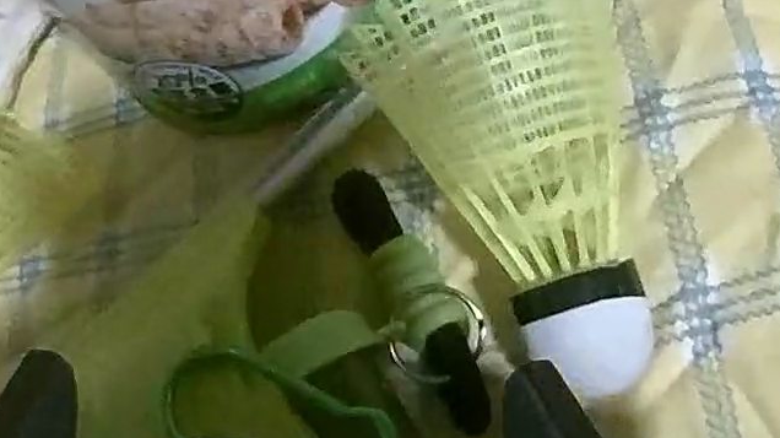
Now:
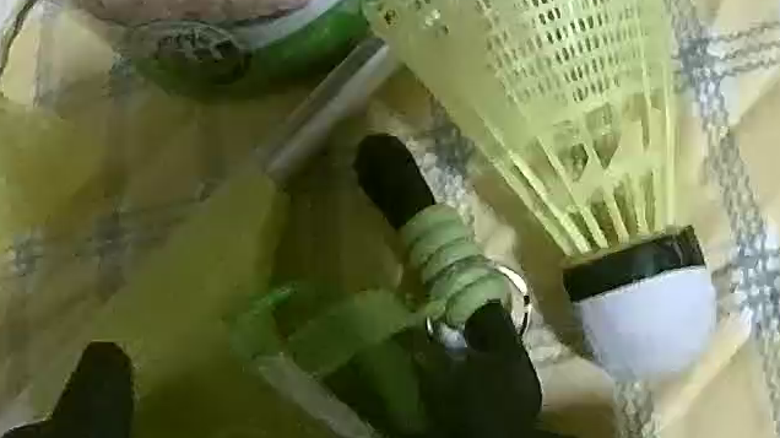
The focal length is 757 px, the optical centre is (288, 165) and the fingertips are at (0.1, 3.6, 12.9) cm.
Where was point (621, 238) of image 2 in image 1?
[564, 268]
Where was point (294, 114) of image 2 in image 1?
[281, 149]
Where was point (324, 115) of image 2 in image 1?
[306, 152]
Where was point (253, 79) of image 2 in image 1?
[245, 116]
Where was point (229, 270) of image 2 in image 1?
[211, 289]
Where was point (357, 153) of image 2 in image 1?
[335, 187]
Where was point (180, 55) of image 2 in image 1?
[179, 93]
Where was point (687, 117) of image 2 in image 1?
[638, 161]
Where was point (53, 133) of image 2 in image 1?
[59, 158]
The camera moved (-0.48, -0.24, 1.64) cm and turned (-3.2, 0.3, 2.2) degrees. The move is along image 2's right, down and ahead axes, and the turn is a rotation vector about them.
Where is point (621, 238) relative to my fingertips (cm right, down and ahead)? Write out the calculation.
Same point in image 1: (564, 268)
Lens distortion: too large to triangulate
Depth: about 11.6 cm
Right of the camera: about 5.5 cm
Down from the camera: about 1.2 cm
Offset = (right, down, depth) - fingertips = (5.5, 1.2, 11.6) - (0.1, 3.6, 12.9) = (5.4, -2.4, -1.3) cm
Between the fingers? no
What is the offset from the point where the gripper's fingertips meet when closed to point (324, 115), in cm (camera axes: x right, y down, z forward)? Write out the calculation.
Same point in image 1: (306, 152)
Lens distortion: small
Corrected for the turn = (306, 152) rotated by (3.2, -0.3, -2.2) degrees = (301, 109)
Shift in x = 301 - 324 = -23 px
Pixels from centre = 301 - 288 = 13 px
Depth = (focal length * move right - pixels from centre * move ahead) / shift = (757 * (-0.48) - 13 * 1.64) / (-23) = (-363.36 - 21.32) / (-23) = -384.68 / (-23) = 16.7 cm
Right of the camera = (x - centre x) * depth / focal length = (324 - 288) * 16.7 / 757 = 0.8 cm
Down from the camera = (y - centre y) * depth / focal length = (115 - 165) * 16.7 / 757 = -1.1 cm
Offset = (right, down, depth) - fingertips = (0.8, -1.1, 16.7) - (0.1, 3.6, 12.9) = (0.7, -4.7, 3.8) cm
Between the fingers? no
